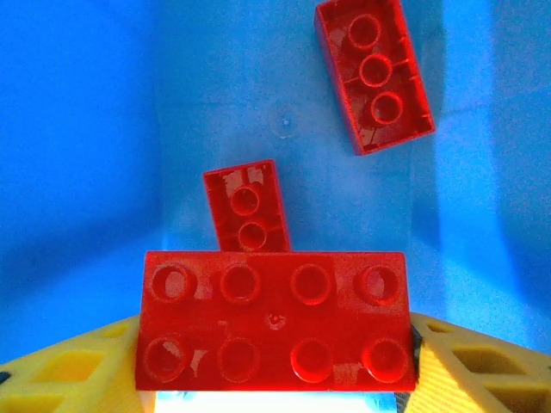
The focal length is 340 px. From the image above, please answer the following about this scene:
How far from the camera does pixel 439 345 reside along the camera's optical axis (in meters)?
0.071

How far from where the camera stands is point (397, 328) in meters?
0.078

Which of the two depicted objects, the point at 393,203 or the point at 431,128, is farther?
the point at 393,203

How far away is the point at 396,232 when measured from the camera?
0.173 meters

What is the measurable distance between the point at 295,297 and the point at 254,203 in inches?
3.30

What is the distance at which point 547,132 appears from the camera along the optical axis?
0.101 metres

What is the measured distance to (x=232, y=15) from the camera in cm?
16.2

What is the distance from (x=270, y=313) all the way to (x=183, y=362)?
22 mm

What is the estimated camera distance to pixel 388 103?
14.8cm

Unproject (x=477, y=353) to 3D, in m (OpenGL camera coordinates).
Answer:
(0.043, -0.031, -0.070)

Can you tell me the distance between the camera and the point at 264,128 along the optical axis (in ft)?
0.558

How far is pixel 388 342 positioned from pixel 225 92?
137mm

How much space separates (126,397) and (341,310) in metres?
0.052

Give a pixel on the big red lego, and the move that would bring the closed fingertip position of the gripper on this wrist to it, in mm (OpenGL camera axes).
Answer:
(274,320), offset (-1, 9, 15)

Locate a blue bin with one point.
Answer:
[77, 129]

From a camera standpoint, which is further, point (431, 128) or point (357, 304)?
point (431, 128)

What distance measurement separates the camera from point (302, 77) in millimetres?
165

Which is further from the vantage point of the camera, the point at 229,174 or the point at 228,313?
the point at 229,174

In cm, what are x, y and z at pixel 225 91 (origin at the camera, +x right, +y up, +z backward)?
(-2.3, 5.8, -16.8)
